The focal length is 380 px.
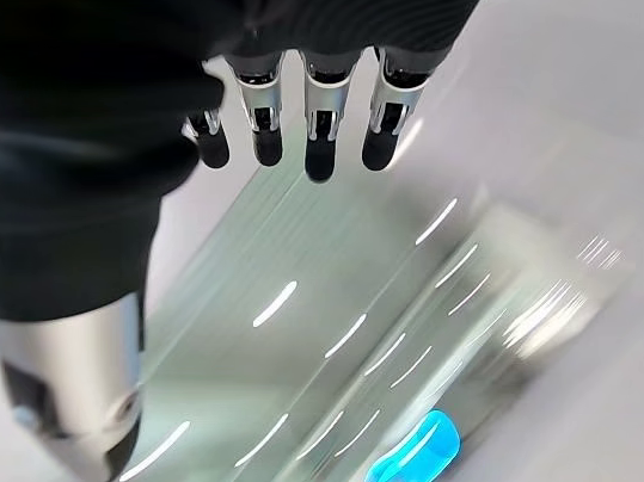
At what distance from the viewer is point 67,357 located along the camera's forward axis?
87 mm

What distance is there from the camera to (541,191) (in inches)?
24.93

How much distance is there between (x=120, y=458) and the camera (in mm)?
119

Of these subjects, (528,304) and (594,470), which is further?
(528,304)

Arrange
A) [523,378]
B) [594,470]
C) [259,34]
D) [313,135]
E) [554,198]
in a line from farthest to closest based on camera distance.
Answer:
[554,198] > [523,378] > [594,470] > [313,135] > [259,34]

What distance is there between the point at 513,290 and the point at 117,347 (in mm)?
579

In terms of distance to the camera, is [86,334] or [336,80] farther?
[336,80]

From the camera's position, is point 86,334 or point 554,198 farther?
point 554,198

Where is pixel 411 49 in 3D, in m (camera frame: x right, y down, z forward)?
(0.021, -0.044, 0.091)

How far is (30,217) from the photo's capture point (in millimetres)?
51

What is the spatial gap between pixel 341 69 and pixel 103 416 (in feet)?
0.42

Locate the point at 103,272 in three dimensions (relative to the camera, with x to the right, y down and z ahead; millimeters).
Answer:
(-42, 6, 70)

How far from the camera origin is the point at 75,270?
0.208ft

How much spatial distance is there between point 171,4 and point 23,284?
0.05 meters

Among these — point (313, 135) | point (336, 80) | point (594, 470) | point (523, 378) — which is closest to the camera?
point (336, 80)

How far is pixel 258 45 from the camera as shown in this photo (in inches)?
3.11

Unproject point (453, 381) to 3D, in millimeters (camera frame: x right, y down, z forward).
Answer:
(180, 194, 536)

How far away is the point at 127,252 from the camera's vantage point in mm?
70

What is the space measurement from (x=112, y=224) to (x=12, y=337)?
1.50 inches

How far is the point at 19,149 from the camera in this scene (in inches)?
1.89

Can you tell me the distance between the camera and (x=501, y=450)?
0.47 metres

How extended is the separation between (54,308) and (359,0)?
0.08 metres

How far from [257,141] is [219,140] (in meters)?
0.02
